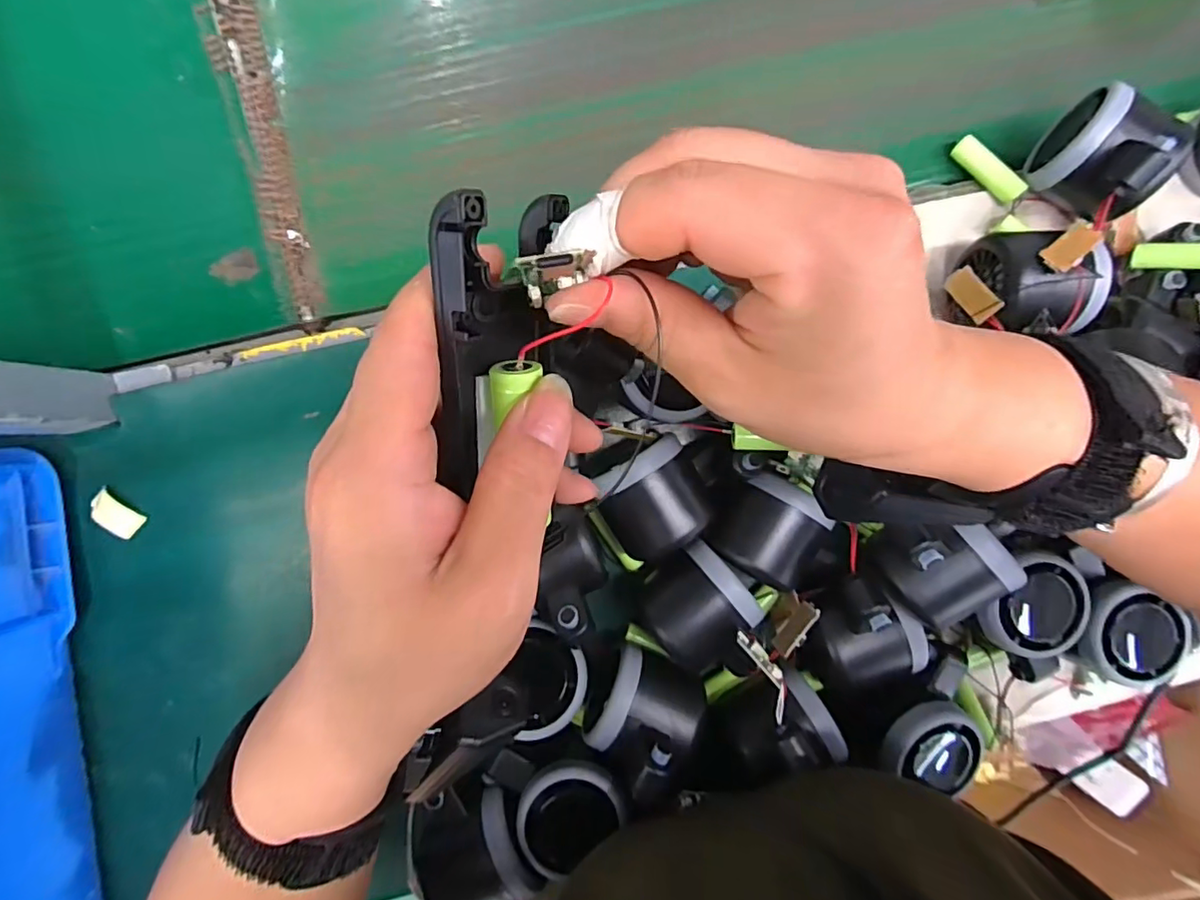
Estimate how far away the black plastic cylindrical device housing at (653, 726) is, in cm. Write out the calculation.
Endpoints: (694, 675), (635, 805)
Actual size ≈ 7.7 cm
Size in pixels = √((694 - 635)² + (805 - 675)²) = 143 px
Focal length ≈ 560 px
Depth = focal length × actual size / size in pixels = 560 × 7.7 / 143 = 30.2 cm
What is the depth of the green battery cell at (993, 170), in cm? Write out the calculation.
Endpoints: (957, 142), (1018, 198)
Actual size ≈ 5.1 cm
Size in pixels = √((1018 - 957)² + (198 - 142)²) = 83 px
Depth = focal length × actual size / size in pixels = 560 × 5.1 / 83 = 34.4 cm
